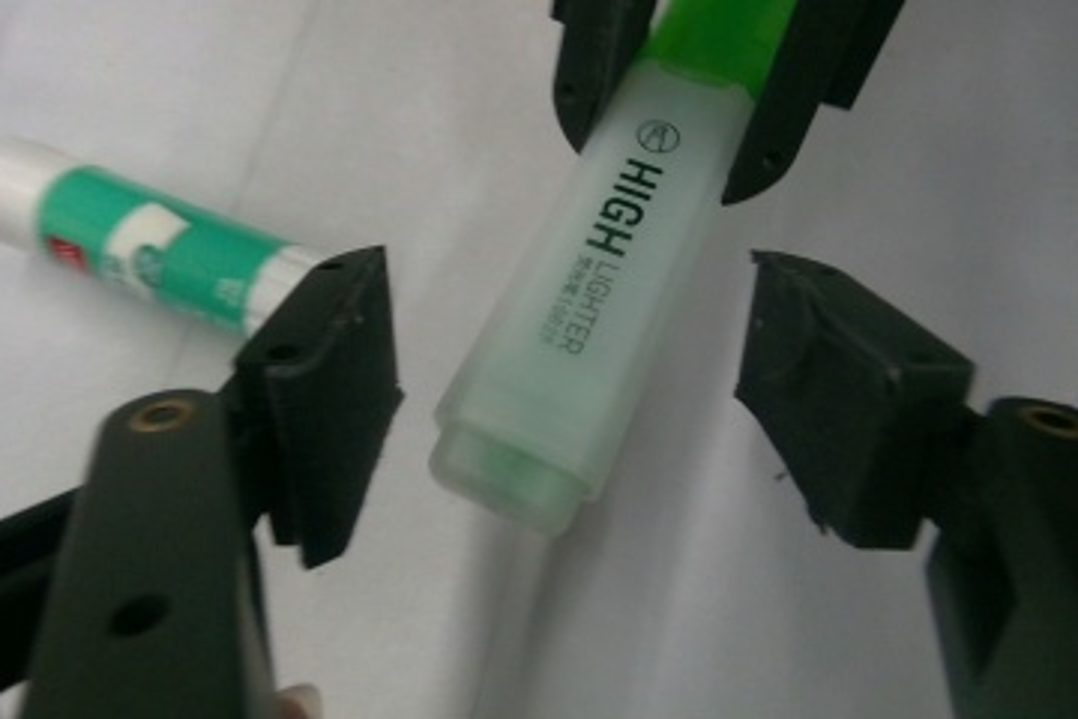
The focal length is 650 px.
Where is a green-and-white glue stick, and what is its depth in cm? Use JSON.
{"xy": [199, 262], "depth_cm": 13.7}
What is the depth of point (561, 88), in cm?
11.2
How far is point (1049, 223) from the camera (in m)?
0.147
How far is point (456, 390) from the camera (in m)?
0.094
